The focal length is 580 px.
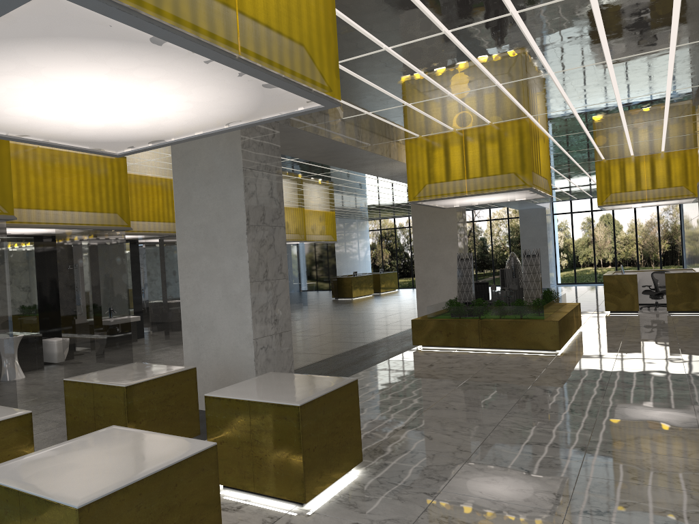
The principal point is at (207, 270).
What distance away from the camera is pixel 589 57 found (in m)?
10.1

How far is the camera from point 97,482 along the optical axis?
420cm

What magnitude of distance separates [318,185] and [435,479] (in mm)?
19040

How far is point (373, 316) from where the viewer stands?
2638 centimetres

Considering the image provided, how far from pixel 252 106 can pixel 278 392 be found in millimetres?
3264

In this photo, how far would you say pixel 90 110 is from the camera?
17.4 feet

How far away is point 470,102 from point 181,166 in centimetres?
662

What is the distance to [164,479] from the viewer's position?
4.45 meters

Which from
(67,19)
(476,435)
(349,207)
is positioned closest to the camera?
(67,19)

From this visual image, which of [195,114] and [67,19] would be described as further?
[195,114]

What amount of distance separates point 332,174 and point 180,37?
62.2 ft

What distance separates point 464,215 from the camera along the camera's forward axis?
2197 cm

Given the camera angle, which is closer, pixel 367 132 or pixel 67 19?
pixel 67 19

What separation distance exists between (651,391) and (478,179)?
6634 mm

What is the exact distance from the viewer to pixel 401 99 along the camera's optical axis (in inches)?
473

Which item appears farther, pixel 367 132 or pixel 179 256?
pixel 367 132

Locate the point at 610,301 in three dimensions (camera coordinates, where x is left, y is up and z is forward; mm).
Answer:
(-15415, -1163, 22309)

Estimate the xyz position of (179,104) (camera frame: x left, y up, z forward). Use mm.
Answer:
(249, 1509, 5287)

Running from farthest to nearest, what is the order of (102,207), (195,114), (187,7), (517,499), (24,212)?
1. (102,207)
2. (24,212)
3. (517,499)
4. (195,114)
5. (187,7)

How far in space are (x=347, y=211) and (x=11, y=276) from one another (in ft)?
91.8

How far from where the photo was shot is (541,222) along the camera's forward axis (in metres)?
39.0

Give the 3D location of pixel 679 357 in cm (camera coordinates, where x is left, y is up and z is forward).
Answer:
(-1073, -197, 1326)

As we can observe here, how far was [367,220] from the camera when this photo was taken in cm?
4925
